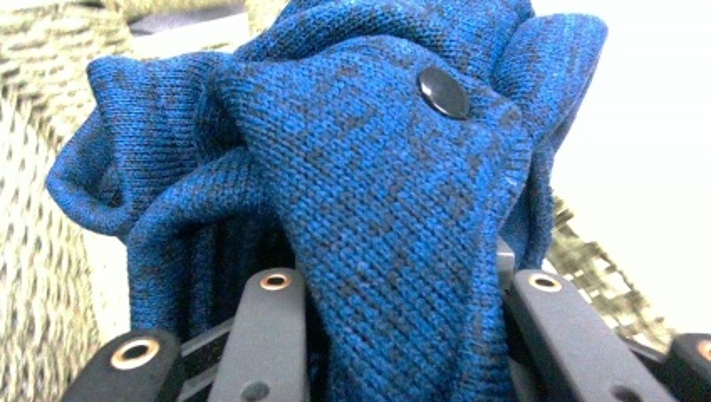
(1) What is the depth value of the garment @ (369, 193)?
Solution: 68 mm
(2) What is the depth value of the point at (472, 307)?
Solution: 67 mm
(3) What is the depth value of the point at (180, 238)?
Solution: 87 mm
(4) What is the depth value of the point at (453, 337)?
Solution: 63 mm
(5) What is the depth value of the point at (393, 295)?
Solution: 64 mm
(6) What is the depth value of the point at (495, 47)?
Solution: 96 mm
